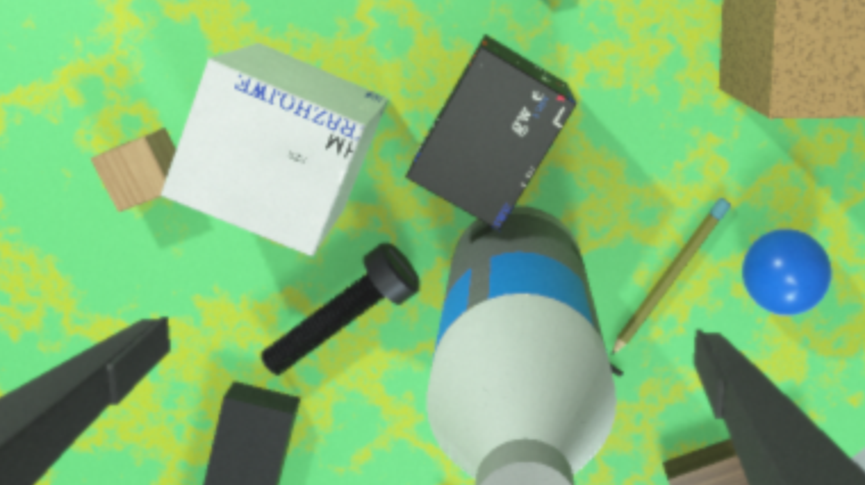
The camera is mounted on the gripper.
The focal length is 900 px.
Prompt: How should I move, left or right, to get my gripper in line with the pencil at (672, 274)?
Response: right

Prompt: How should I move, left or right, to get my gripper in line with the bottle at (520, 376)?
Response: right

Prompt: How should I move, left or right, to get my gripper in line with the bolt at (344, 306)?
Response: left

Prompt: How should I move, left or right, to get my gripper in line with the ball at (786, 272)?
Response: right

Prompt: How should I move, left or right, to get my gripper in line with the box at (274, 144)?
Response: left

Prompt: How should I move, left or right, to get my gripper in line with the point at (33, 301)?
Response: left

